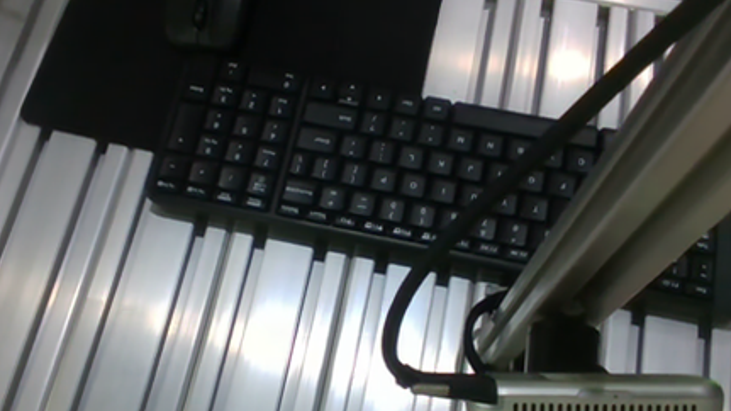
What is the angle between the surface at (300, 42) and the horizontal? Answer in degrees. 0°
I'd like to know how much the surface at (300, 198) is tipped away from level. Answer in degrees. 6°
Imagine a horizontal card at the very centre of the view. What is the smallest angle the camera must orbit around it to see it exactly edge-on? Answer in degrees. 64°
